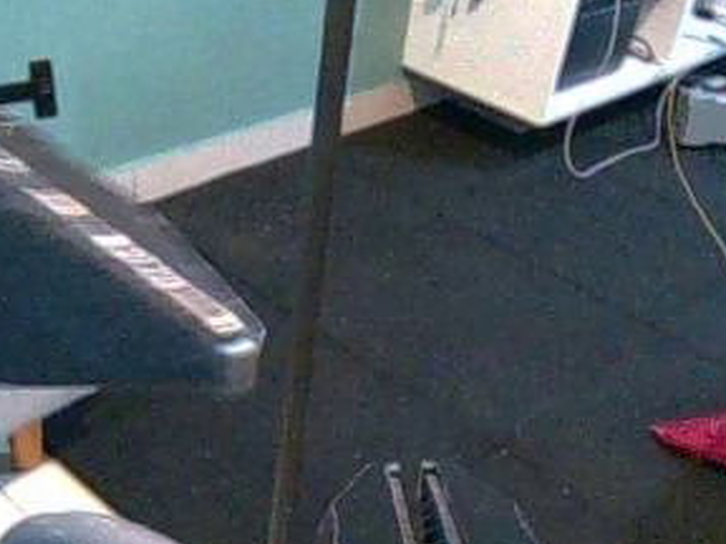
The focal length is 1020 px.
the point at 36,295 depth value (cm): 10
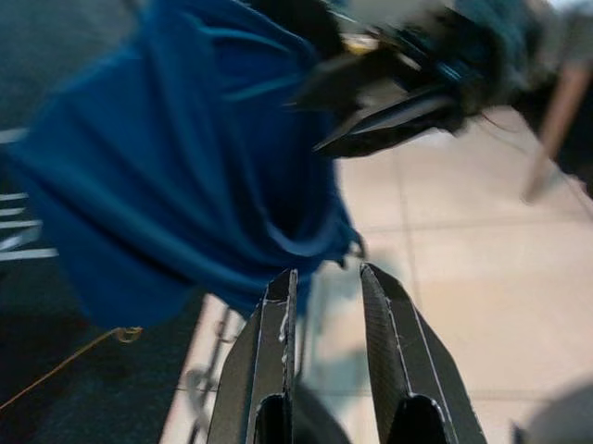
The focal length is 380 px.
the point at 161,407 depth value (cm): 91
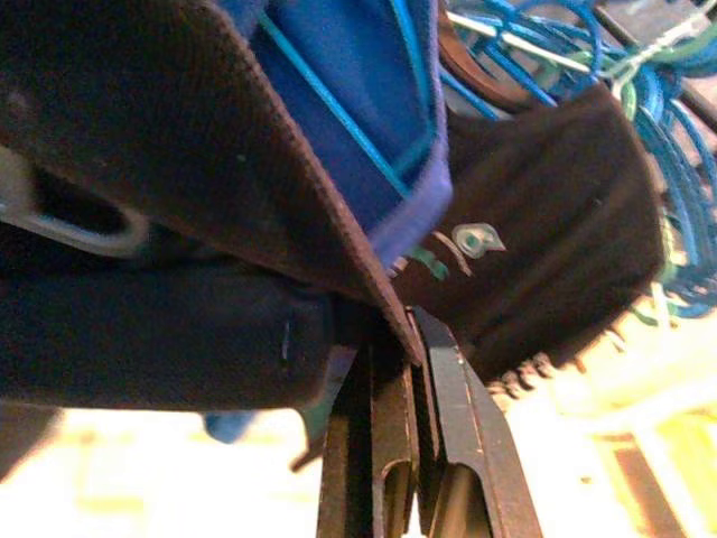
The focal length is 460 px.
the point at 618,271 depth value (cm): 37
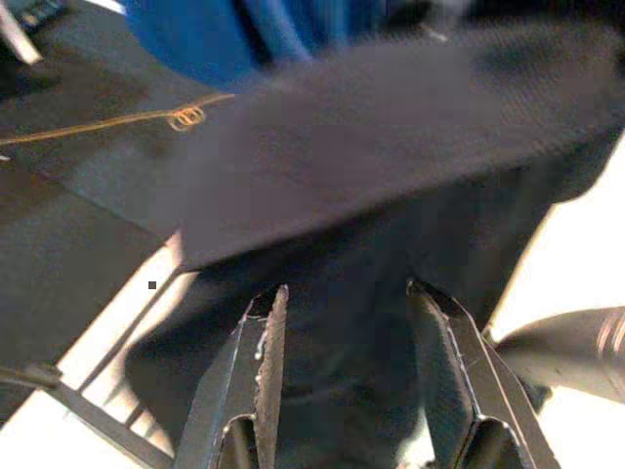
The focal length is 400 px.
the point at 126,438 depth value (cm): 64
